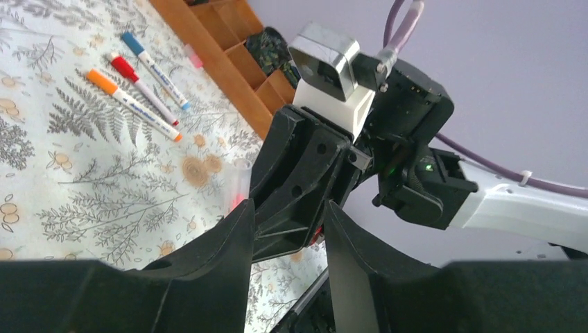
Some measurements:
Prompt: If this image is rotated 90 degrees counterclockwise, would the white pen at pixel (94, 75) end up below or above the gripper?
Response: Below.

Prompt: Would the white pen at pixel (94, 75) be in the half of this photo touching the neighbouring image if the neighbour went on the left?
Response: Yes.

